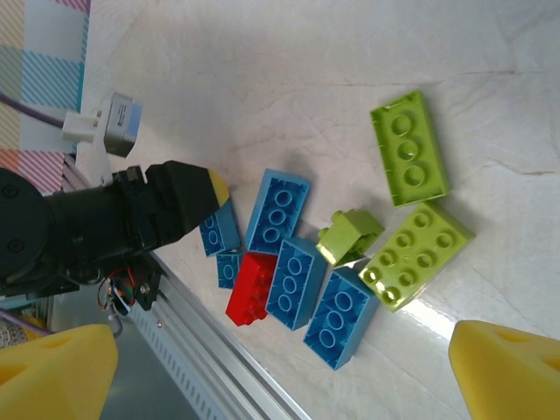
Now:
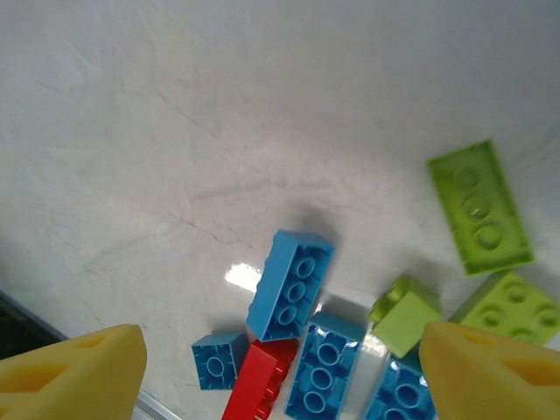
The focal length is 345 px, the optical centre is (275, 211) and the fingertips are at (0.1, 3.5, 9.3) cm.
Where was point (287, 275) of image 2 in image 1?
[265, 201]
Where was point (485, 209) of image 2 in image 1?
[415, 152]
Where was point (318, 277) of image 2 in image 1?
[297, 208]
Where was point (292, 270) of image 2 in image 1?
[271, 198]
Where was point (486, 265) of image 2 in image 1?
[411, 198]
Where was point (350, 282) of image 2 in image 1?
[323, 215]
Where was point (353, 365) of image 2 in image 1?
[308, 274]
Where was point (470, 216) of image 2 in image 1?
[402, 158]
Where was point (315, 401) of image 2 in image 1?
[285, 302]
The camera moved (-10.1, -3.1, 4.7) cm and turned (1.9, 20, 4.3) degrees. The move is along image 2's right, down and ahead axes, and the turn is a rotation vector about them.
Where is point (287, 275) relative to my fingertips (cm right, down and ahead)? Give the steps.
Same point in image 1: (265, 201)
Lens distortion: small
Without the rotation = (265, 201) rotated by (-1.9, -20, -4.3) degrees = (138, 218)
Disparity in x = 138 - 287 = -149 px
Pixels from centre = 138 - 275 = -137 px
Depth = (focal length * move right - pixels from centre * move ahead) / disparity = (345 * (-10.1) - (-137) * 4.7) / (-149) = (-3484.5 - (-643.9)) / (-149) = -2840.6 / (-149) = 19.1 cm
Right of the camera = (x - centre x) * depth / focal length = (287 - 275) * 19.1 / 345 = 0.7 cm
Down from the camera = (y - centre y) * depth / focal length = (275 - 211) * 19.1 / 345 = 3.5 cm
From the fingertips = (right, down, depth) - fingertips = (0.7, 3.5, 19.1) - (0.1, 3.5, 9.3) = (0.6, 0.0, 9.8) cm
Would the fingertips close on that exact spot? no
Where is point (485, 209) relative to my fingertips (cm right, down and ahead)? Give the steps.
Same point in image 1: (415, 152)
Lens distortion: small
Without the rotation = (415, 152) rotated by (-1.9, -20, -4.3) degrees = (283, 162)
Disparity in x = 283 - 485 = -202 px
Pixels from centre = 283 - 275 = 8 px
Depth = (focal length * move right - pixels from centre * move ahead) / disparity = (345 * (-10.1) - 8 * 4.7) / (-202) = (-3484.5 - 37.6) / (-202) = -3522.1 / (-202) = 17.4 cm
Right of the camera = (x - centre x) * depth / focal length = (485 - 275) * 17.4 / 345 = 10.6 cm
Down from the camera = (y - centre y) * depth / focal length = (209 - 211) * 17.4 / 345 = -0.1 cm
From the fingertips = (right, down, depth) - fingertips = (10.6, -0.1, 17.4) - (0.1, 3.5, 9.3) = (10.5, -3.6, 8.1) cm
Would the fingertips close on that exact spot? no
